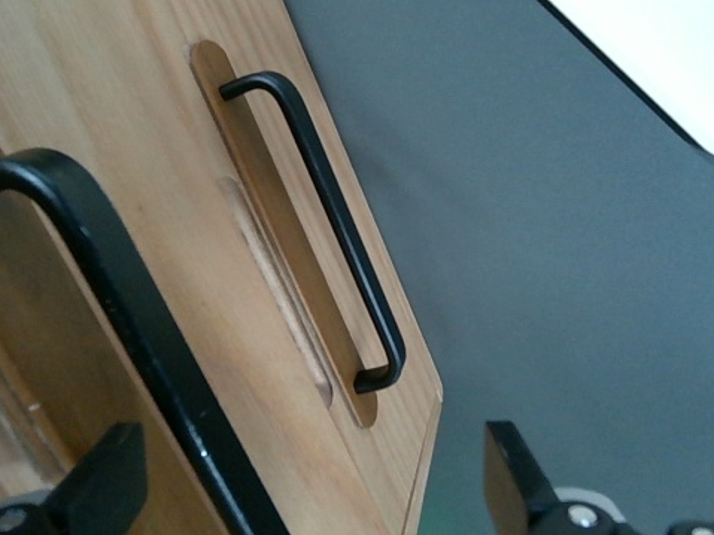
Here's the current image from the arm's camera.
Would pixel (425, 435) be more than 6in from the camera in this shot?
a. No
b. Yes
b

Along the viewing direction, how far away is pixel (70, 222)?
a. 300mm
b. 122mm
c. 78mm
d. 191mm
b

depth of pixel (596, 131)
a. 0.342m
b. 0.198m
a

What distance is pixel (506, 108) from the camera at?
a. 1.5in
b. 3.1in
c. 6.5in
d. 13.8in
d

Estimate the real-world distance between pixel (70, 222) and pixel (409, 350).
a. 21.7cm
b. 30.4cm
b

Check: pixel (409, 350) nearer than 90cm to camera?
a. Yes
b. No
a

